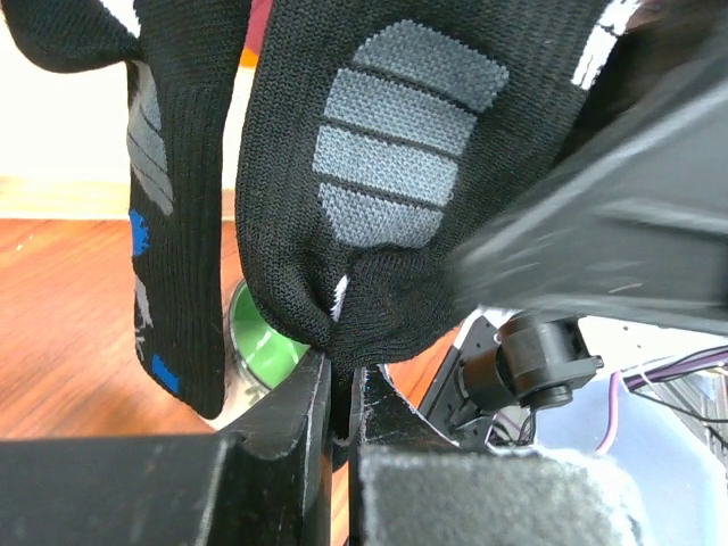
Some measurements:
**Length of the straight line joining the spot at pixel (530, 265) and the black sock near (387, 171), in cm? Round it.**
Roughly 5 centimetres in a straight line.

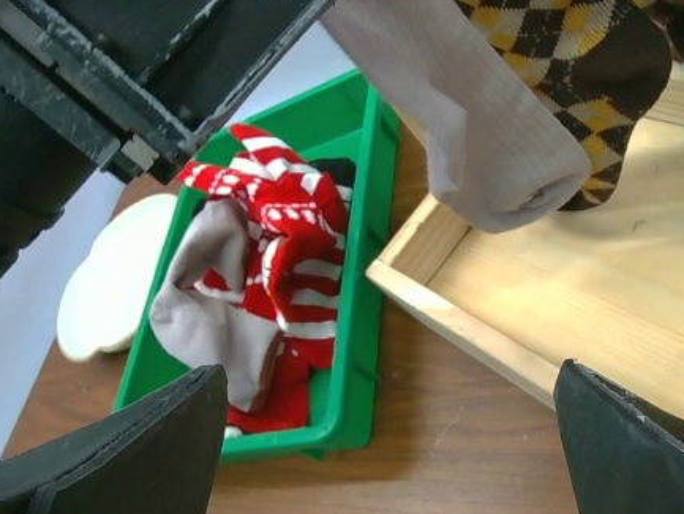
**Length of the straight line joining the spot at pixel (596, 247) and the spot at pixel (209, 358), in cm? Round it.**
Roughly 30 centimetres in a straight line.

